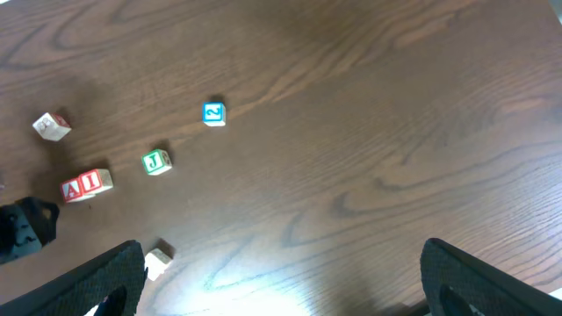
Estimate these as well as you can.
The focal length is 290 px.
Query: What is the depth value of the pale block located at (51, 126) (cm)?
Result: ~43.2 centimetres
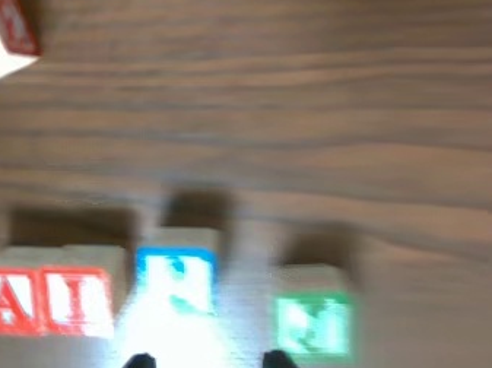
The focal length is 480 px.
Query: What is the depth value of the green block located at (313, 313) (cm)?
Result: ~18.6 centimetres
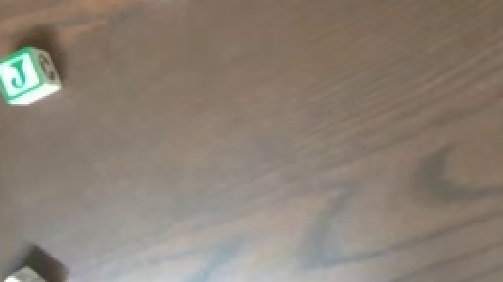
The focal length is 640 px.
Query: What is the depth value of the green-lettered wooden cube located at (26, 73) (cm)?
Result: ~42.8 centimetres
